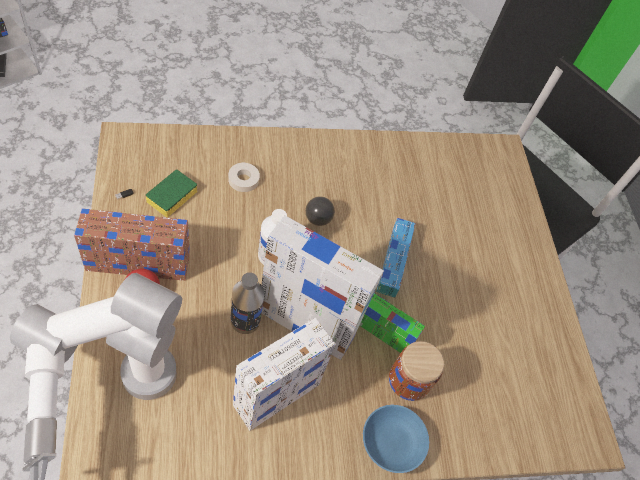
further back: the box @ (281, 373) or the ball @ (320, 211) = the ball
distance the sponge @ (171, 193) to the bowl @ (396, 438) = 0.70 m
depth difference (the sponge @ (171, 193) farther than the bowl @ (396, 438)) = 0.20 m
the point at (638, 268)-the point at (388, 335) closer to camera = the point at (388, 335)
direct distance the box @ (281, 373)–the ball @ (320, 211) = 0.46 m
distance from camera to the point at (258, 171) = 1.53 m
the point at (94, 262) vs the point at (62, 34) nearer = the point at (94, 262)
